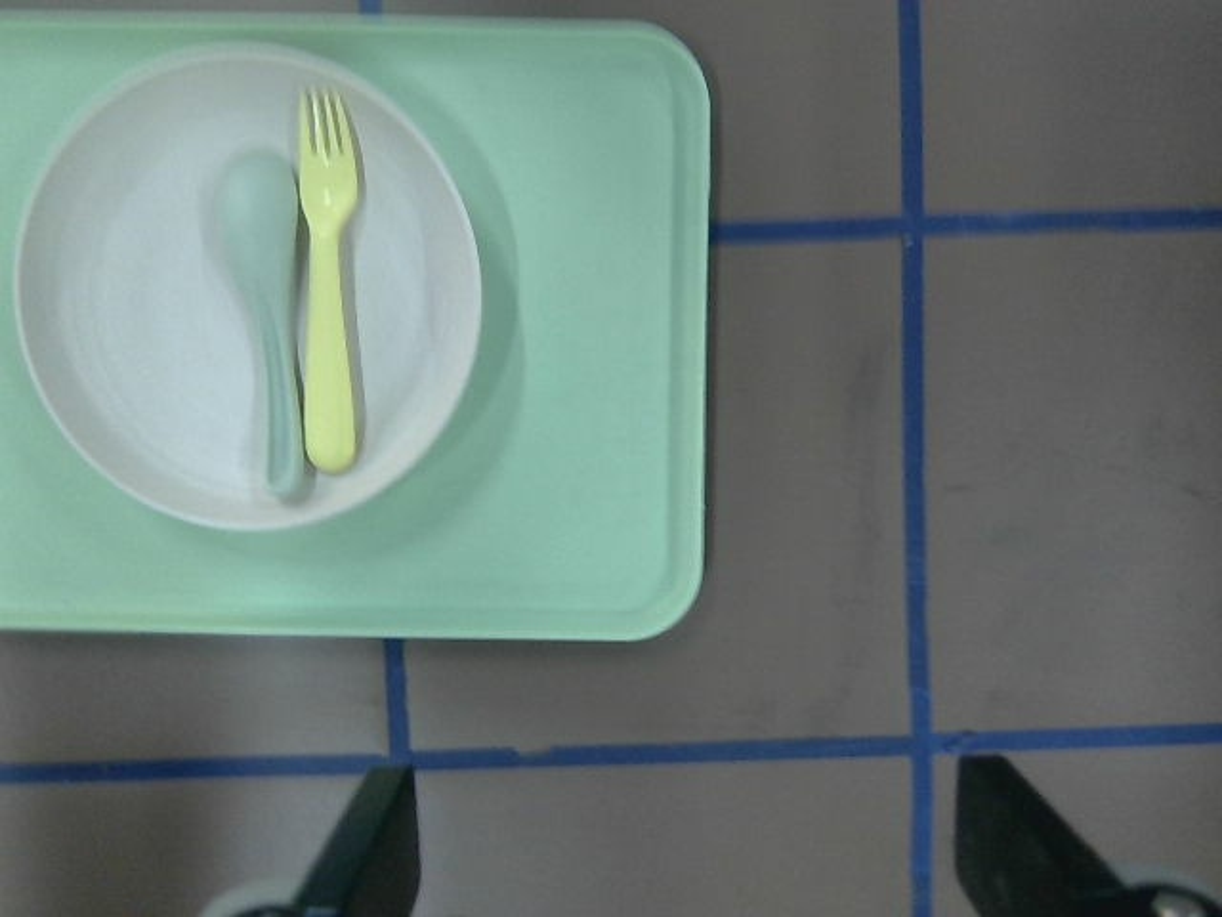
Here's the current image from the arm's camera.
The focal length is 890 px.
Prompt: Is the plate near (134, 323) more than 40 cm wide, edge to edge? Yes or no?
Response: No

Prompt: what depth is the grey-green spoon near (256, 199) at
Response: 38.3 cm

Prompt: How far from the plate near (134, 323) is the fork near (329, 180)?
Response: 11.0 cm

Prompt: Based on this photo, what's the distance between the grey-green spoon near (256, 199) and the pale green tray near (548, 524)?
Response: 19.1 cm

